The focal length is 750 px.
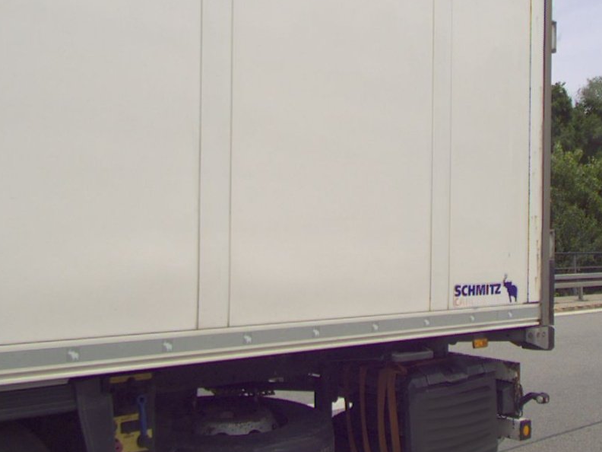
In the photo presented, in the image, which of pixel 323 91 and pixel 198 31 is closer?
pixel 198 31

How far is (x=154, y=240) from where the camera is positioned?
2512 millimetres

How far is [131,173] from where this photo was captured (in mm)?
2438

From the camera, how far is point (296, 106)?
2.90 m

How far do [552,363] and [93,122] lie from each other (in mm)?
7714

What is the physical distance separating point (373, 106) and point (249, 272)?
912 millimetres

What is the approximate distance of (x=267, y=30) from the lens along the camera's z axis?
280 centimetres

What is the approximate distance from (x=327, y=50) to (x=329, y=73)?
0.09 meters

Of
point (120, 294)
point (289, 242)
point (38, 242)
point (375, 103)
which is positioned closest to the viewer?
point (38, 242)

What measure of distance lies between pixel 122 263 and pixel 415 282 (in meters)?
1.40

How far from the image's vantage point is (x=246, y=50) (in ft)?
9.05

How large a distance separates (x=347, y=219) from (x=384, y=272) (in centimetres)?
31

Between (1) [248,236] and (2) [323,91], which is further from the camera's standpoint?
(2) [323,91]

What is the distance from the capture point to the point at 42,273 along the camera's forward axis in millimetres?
2253

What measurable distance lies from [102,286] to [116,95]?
1.93ft

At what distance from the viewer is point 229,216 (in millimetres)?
2676

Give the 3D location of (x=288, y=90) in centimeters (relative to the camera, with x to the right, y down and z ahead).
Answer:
(-5, -50, 289)

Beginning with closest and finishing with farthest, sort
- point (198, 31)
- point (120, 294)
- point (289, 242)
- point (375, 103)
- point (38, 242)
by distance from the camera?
point (38, 242) → point (120, 294) → point (198, 31) → point (289, 242) → point (375, 103)

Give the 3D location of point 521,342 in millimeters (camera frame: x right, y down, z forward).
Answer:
(3160, 1613, 10754)

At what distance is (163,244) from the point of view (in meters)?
2.52

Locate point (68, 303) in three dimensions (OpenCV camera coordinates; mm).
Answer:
(-717, 231, 2328)

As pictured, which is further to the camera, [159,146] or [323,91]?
[323,91]

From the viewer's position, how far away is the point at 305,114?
9.61 feet
